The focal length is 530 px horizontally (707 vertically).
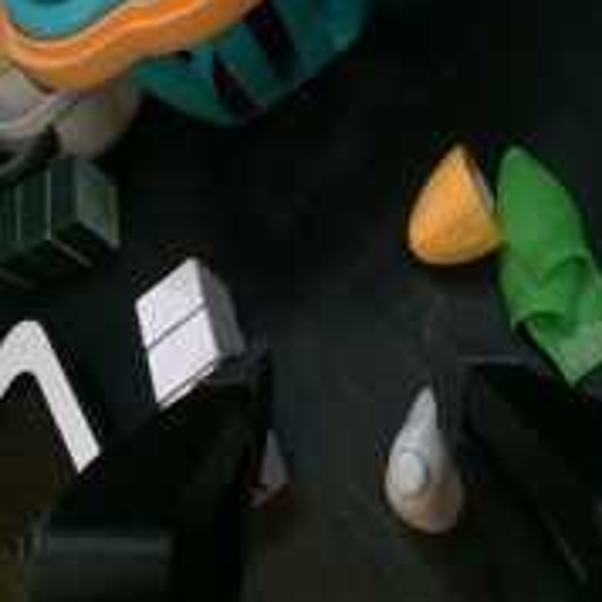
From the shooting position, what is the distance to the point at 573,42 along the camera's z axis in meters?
0.256

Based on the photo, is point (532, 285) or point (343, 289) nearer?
point (532, 285)

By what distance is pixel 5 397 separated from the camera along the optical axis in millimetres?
302

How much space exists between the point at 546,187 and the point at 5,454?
0.967 ft

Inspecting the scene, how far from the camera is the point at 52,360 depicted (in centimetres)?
29.4

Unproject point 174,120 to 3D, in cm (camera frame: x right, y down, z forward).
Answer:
(-8.1, -8.7, 34.5)

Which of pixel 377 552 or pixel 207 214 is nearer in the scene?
pixel 377 552

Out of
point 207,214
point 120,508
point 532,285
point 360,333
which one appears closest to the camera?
point 120,508

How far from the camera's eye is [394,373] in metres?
0.254

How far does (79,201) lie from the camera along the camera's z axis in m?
0.311

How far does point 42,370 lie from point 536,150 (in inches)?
10.69

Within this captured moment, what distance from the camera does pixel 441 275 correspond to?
0.839 ft

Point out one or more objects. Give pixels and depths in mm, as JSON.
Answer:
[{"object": "small white bottle", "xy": [421, 465], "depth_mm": 176}, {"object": "black worktop", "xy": [563, 65], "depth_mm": 256}]

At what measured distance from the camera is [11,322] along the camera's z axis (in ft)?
1.165

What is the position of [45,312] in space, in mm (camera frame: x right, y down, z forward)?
(-163, 6, 346)

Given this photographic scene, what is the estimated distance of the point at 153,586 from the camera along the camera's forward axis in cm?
7.1

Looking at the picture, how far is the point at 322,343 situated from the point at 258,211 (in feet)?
0.239

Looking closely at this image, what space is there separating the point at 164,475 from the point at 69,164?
0.890ft
